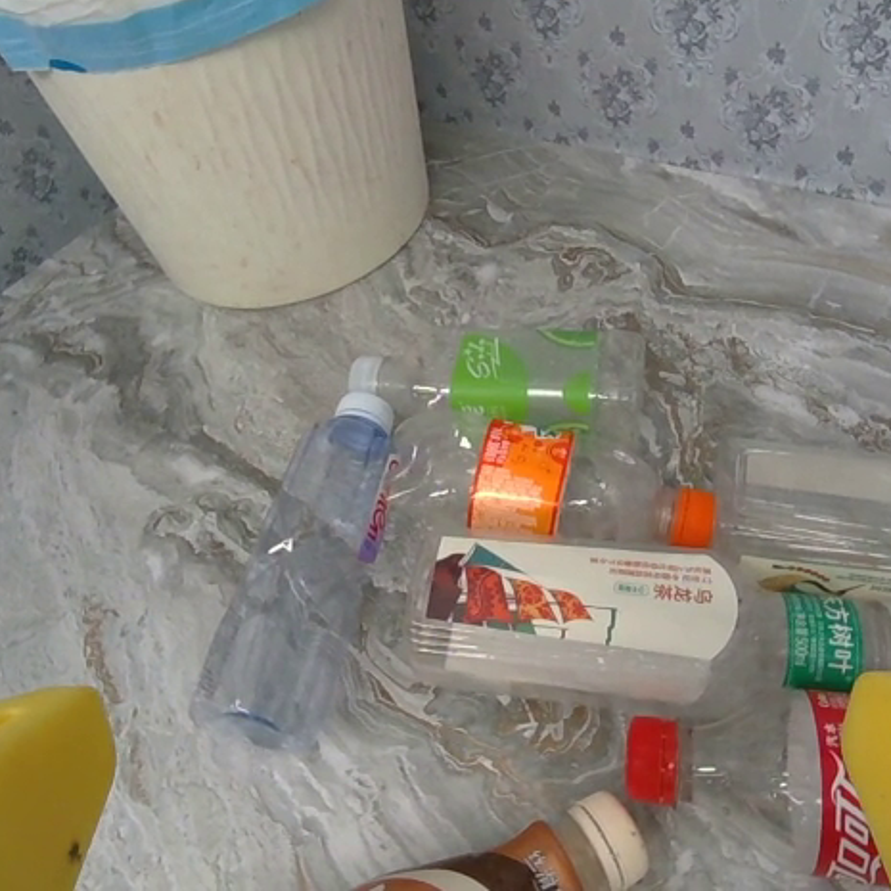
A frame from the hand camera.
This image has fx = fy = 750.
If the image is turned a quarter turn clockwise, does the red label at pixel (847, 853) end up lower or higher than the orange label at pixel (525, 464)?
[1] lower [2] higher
[1]
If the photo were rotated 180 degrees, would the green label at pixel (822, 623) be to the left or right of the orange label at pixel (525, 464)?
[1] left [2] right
[1]
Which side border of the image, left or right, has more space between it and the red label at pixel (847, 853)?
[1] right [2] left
[2]
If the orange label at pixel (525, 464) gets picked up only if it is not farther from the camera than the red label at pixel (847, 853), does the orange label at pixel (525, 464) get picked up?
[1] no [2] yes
[1]
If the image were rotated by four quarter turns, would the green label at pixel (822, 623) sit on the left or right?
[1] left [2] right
[2]
